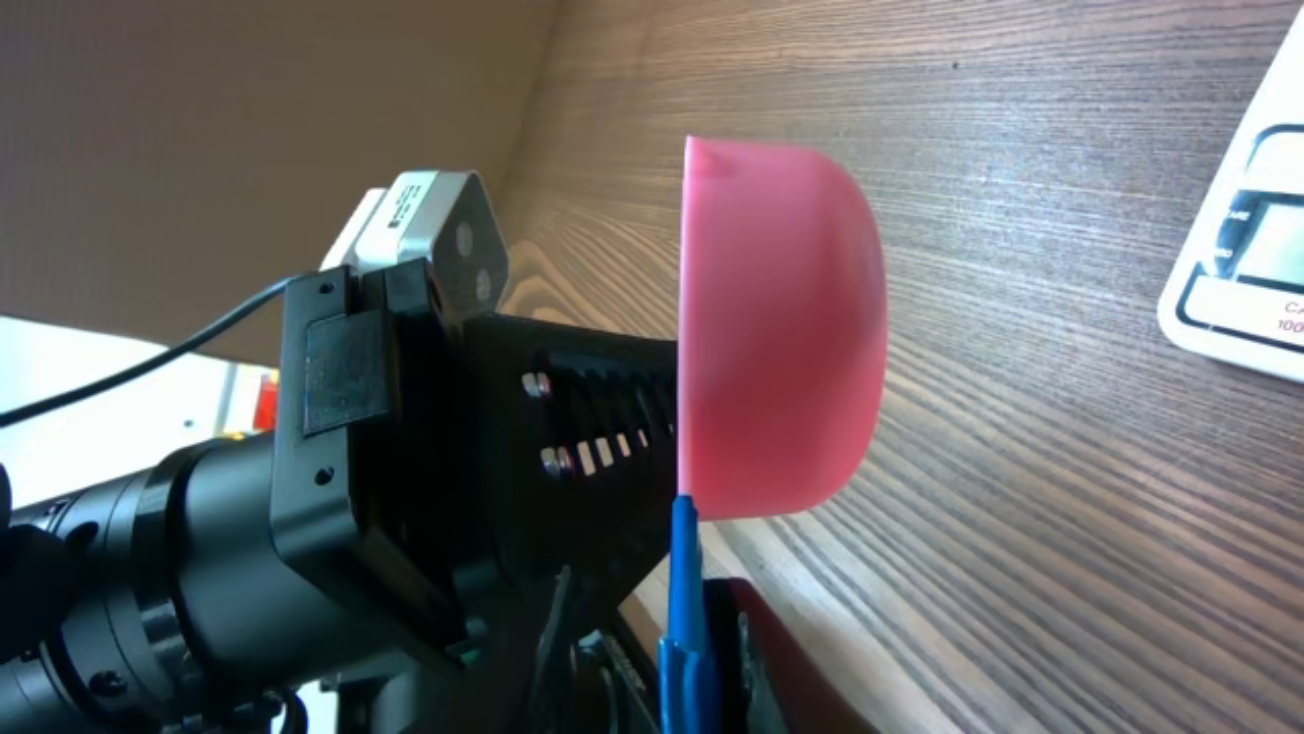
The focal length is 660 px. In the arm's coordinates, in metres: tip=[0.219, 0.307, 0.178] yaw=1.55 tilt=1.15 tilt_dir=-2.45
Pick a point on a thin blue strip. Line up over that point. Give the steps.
Thin blue strip: at (683, 610)
Where the gripper would land: (1160, 605)
Offset right in the picture ≈ 0.016 m (measured in the arm's xy plane; from this camera angle, the point appears left of the landing spot)
Offset up in the picture ≈ -0.001 m
Picture right, in the arm's axes = (cos(yaw), sin(yaw)) = (cos(1.55), sin(1.55)) = (0.021, 1.000)
Picture up, in the arm's axes = (-sin(yaw), cos(yaw)) = (-1.000, 0.021)
Move = offset right * picture right + offset up * picture up = 0.016 * (0.021, 1.000) + (-0.001) * (-1.000, 0.021) = (0.001, 0.016) m
Target = tip + move = (0.219, 0.307) + (0.001, 0.016) = (0.220, 0.323) m
Length of the move = sqrt(0.001^2 + 0.016^2) = 0.016 m
Lined up before the move (within 0.02 m)? 0.016 < 0.02, so yes
